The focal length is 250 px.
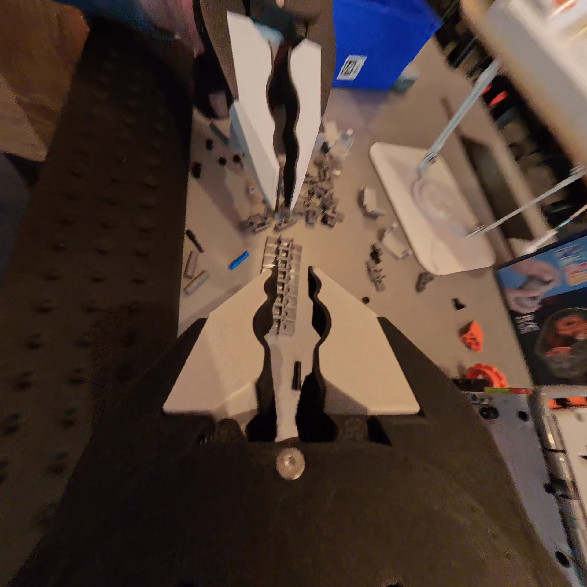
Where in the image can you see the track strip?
(283, 286)

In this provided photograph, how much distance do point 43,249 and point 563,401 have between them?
0.336m

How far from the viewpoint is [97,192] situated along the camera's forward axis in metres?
0.186

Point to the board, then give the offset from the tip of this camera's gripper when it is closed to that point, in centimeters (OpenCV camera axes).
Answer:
(89,254), offset (-14.1, -1.2, 1.7)

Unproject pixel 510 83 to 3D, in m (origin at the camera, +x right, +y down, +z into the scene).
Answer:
(1.620, -1.572, 1.840)

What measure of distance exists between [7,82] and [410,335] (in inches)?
34.93

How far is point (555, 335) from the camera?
0.985ft

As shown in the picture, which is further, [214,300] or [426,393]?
[214,300]

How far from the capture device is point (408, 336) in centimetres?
27.1

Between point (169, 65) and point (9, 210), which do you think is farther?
point (169, 65)

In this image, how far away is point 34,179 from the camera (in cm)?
23.7

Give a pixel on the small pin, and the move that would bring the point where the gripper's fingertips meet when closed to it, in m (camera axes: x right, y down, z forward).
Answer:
(238, 260), offset (-0.050, -0.015, 0.073)

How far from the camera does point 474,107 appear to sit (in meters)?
0.601

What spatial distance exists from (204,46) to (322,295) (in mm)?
157

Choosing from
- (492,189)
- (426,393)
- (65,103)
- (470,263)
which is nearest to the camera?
(426,393)

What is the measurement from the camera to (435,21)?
37.9 centimetres

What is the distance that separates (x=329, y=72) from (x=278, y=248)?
13.7cm

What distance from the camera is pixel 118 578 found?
3.7cm

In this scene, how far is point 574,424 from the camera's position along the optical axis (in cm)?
13.8

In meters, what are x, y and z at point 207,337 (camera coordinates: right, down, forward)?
(-0.029, 0.015, 0.084)
